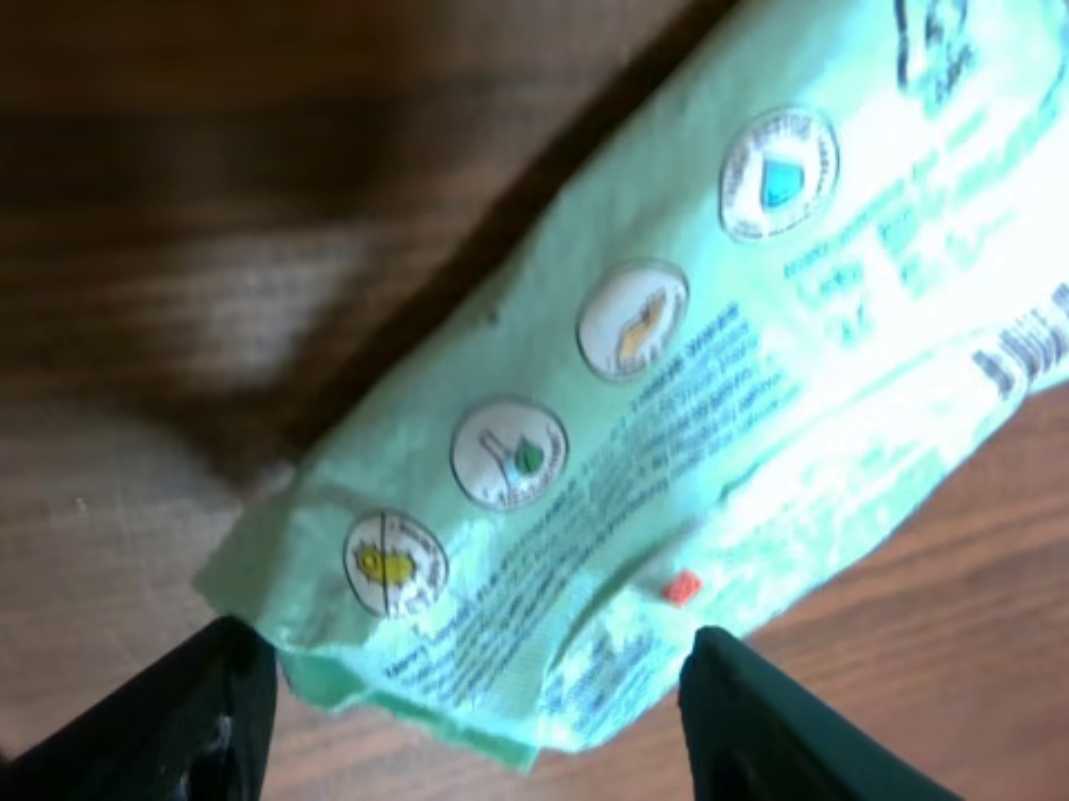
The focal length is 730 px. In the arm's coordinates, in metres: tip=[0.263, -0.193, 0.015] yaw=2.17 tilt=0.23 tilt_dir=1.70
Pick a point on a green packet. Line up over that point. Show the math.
Green packet: at (796, 292)
Going straight down, the gripper lands at: (430, 523)
Offset right in the picture: about 0.037 m
Offset up in the picture: about 0.047 m
Picture right, in the arm's axes = (cos(yaw), sin(yaw)) = (cos(2.17), sin(2.17)) = (-0.564, 0.826)
Picture up, in the arm's axes = (-sin(yaw), cos(yaw)) = (-0.826, -0.564)
Move = offset right * picture right + offset up * picture up = 0.037 * (-0.564, 0.826) + 0.047 * (-0.826, -0.564) = (-0.060, 0.004) m
Goal = tip + move = (0.263, -0.193) + (-0.060, 0.004) = (0.203, -0.189) m
Length of the move = sqrt((-0.060)^2 + 0.004^2) = 0.060 m
Already lined up (within 0.02 m)? 0.060 >= 0.02, so no
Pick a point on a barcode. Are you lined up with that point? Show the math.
Barcode: at (1054, 330)
Going straight down, the gripper lands at: (430, 523)
Offset right in the picture: about 0.073 m
Offset up in the picture: about 0.041 m
Picture right, in the arm's axes = (cos(yaw), sin(yaw)) = (cos(2.17), sin(2.17)) = (-0.564, 0.826)
Picture up, in the arm's axes = (-sin(yaw), cos(yaw)) = (-0.826, -0.564)
Move = offset right * picture right + offset up * picture up = 0.073 * (-0.564, 0.826) + 0.041 * (-0.826, -0.564) = (-0.075, 0.037) m
Goal = tip + move = (0.263, -0.193) + (-0.075, 0.037) = (0.188, -0.156) m
Length of the move = sqrt((-0.075)^2 + 0.037^2) = 0.084 m
Lined up (within 0.02 m)? 0.084 >= 0.02, so no
